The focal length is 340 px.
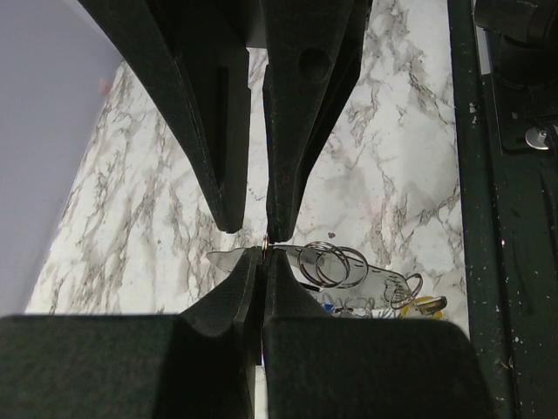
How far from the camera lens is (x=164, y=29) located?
0.085 m

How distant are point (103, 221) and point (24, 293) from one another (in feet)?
0.672

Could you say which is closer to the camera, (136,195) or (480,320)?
(480,320)

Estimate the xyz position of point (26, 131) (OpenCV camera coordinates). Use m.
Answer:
(-0.482, -0.155, 0.637)

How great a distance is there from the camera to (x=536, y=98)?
0.354 metres

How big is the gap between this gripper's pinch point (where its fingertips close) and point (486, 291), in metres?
0.268

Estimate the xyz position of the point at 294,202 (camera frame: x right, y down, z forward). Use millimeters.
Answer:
(4, -4, 125)

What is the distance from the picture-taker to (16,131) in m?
0.621

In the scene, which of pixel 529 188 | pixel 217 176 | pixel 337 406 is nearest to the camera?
pixel 337 406

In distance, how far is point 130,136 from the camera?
674mm

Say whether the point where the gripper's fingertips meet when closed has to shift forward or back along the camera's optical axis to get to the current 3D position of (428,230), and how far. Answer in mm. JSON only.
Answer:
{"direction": "forward", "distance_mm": 210}

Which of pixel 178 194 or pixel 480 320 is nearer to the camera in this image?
pixel 480 320

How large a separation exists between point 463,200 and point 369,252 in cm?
11.4

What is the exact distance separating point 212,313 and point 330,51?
0.067m

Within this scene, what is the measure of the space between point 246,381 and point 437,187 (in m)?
0.350

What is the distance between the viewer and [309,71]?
0.085 m

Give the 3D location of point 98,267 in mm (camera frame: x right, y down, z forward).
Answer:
(-304, 89, 564)

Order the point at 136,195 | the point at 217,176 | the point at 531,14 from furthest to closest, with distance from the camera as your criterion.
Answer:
the point at 136,195, the point at 531,14, the point at 217,176

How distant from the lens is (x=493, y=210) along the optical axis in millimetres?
345

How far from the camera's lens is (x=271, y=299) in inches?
3.49

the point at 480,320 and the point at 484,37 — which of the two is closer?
the point at 480,320

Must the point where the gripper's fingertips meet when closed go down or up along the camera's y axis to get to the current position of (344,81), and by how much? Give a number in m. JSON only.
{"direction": "up", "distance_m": 0.069}

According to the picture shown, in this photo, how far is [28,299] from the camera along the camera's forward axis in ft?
2.050

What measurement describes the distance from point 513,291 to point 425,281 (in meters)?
0.076

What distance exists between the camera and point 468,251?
34.0 cm

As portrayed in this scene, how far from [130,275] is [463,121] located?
506mm

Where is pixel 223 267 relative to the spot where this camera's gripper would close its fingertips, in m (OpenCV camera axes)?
(-0.067, 0.049, 0.286)
